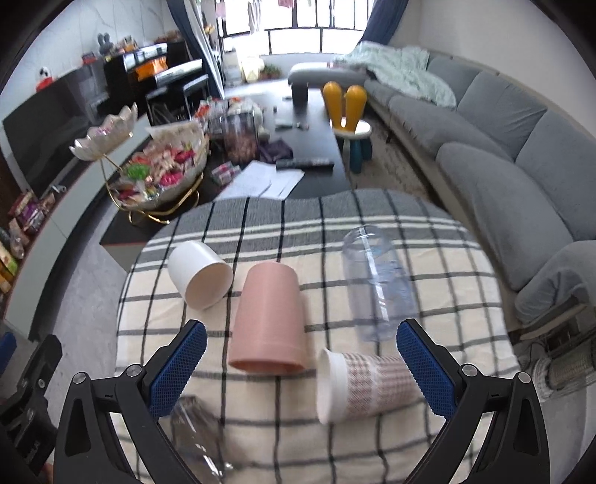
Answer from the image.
(1) Tell me which of the spot at (406, 142) and the spot at (373, 204) is more distant from the lens.
Solution: In terms of distance to the camera, between the spot at (406, 142) and the spot at (373, 204) the larger belongs to the spot at (406, 142).
(2) How far is the spot at (447, 261) from me, looking through this camera (inches)?
Solution: The spot at (447, 261) has a depth from the camera of 11.7 inches.
(3) What's the depth to the spot at (365, 143) (inches)?
Solution: The spot at (365, 143) lies at roughly 48.3 inches from the camera.
(4) nearer the camera? the spot at (435, 377) or the spot at (345, 391)
Solution: Between the spot at (435, 377) and the spot at (345, 391), the one closer to the camera is the spot at (435, 377).
